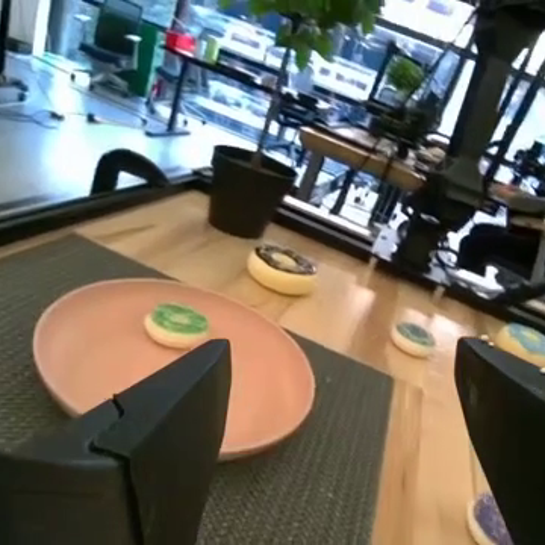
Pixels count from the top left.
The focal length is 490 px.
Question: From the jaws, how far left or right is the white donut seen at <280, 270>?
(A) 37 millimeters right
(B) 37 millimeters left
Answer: B

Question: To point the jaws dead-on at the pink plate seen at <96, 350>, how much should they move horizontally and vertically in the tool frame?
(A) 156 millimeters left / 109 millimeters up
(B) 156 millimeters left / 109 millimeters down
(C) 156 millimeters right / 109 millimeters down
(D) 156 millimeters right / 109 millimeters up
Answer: B

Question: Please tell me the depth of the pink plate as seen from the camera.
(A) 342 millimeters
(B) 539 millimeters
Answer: A

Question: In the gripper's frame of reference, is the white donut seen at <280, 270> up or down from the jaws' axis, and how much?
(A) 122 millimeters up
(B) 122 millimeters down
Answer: B

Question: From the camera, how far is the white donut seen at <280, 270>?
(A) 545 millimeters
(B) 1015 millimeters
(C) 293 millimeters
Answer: A

